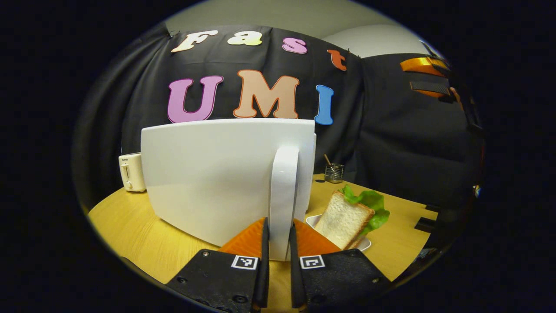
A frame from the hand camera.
Nearer to camera: point x=337, y=140, or the small white plate @ x=363, y=245?
A) point x=337, y=140
B) the small white plate @ x=363, y=245
Answer: B
Determine whether the white microwave door @ x=209, y=174 is positioned at a distance of less than 5.9 centimeters from the camera.
A) Yes
B) No
Answer: B
Is point x=234, y=221 further back in the scene than point x=380, y=126?
A) No
B) Yes
Answer: A
Tell me how far into the scene point x=264, y=100 sits, measured from the camera.
A) 88.6 centimeters
B) 60.3 centimeters
Answer: B
Depth to point x=304, y=128, please.
A) 13.0 centimeters
B) 9.3 centimeters
Answer: A
Of point x=355, y=176 and point x=209, y=205, which lies nearer to the camera?
A) point x=209, y=205
B) point x=355, y=176
Answer: A
